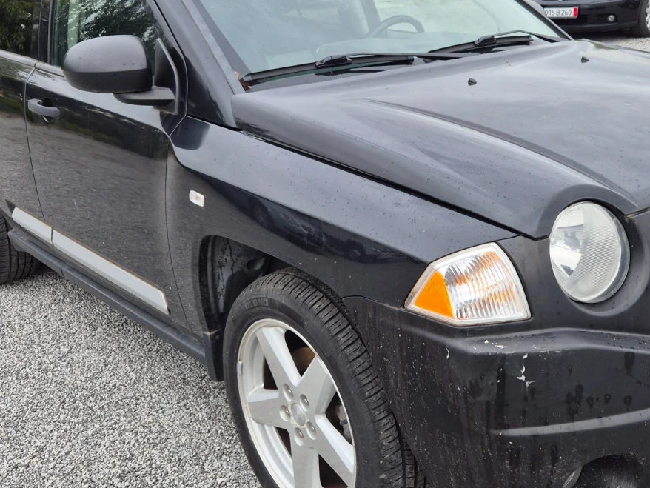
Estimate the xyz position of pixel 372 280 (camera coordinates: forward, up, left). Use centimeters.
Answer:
(189, -8, -11)

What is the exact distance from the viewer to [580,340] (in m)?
1.71

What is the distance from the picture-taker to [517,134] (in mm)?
2090

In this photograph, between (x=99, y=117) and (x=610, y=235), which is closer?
(x=610, y=235)

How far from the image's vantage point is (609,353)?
5.61ft

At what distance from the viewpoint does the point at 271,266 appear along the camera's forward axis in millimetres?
2407

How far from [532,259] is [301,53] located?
1285 mm

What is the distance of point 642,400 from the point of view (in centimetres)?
174

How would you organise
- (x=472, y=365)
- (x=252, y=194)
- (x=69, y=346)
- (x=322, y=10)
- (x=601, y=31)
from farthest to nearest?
(x=601, y=31), (x=69, y=346), (x=322, y=10), (x=252, y=194), (x=472, y=365)

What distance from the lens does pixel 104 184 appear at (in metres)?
2.98

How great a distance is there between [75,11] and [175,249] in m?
1.18

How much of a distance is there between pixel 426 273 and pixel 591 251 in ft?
1.27

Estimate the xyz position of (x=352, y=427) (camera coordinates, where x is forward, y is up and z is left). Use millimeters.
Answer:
(2056, -459, -74)

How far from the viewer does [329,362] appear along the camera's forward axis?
206 cm

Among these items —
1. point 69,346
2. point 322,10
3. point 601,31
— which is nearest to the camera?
point 322,10

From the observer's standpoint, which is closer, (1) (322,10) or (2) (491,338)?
(2) (491,338)

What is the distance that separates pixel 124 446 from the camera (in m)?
3.03

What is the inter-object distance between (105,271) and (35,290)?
4.86 feet

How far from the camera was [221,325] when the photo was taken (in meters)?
2.64

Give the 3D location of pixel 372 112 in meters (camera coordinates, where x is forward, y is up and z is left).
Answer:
(2.22, 0.37, -0.13)

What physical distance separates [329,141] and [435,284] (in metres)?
0.55

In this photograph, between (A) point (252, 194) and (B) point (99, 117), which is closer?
(A) point (252, 194)

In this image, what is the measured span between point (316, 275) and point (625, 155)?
33.4 inches
